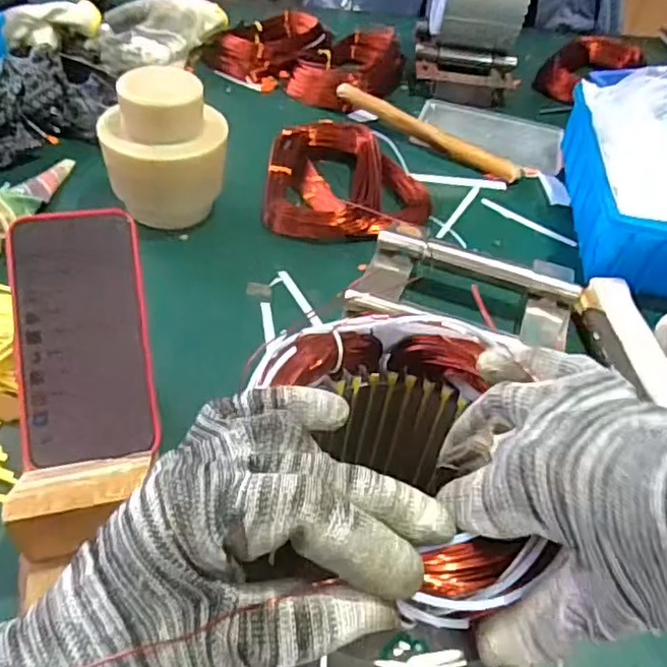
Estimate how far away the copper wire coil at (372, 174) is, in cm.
66.6
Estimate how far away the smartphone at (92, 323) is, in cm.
41.7
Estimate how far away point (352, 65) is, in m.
0.849
